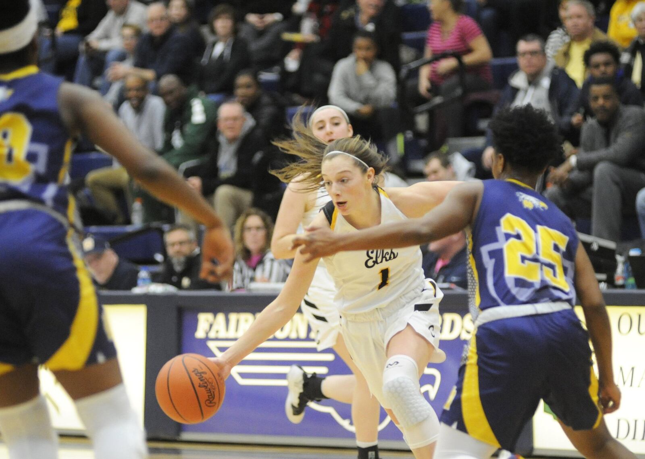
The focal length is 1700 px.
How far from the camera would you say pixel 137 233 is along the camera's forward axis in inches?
724

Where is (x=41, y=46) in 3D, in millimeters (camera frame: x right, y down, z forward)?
(-3864, -2518, 23402)

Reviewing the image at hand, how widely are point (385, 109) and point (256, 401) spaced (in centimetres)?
517

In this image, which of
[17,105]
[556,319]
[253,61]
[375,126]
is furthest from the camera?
[253,61]

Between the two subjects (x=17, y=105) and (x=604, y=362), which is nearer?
(x=17, y=105)

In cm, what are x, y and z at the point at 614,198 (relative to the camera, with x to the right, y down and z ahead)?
(242, -25, 1406)

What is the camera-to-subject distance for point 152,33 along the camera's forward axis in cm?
2143

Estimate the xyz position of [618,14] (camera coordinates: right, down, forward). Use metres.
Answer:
(2.91, -2.12, 16.79)

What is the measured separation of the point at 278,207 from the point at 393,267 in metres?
8.92

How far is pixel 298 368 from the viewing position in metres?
11.3

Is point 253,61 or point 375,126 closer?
point 375,126

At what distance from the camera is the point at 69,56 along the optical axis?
24.6m

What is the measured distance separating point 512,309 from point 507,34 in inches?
534

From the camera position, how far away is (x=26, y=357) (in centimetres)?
516

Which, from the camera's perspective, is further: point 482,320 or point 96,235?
point 96,235

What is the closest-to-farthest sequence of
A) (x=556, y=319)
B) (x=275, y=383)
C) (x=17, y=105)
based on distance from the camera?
(x=17, y=105), (x=556, y=319), (x=275, y=383)

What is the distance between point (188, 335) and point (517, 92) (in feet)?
15.1

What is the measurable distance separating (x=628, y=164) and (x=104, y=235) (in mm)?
7647

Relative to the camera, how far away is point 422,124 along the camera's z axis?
19407 millimetres

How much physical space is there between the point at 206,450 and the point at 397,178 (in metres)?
2.64

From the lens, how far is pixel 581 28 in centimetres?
1616

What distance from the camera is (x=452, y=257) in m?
13.2

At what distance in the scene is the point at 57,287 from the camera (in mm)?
4939
